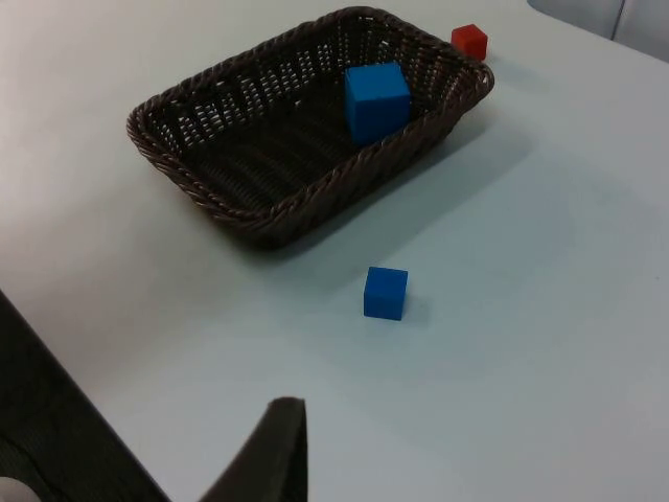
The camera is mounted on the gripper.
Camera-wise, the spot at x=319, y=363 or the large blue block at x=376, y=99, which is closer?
the spot at x=319, y=363

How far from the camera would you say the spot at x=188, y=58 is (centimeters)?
around 72.1 centimeters

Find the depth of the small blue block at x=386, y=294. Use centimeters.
around 45.9 centimeters

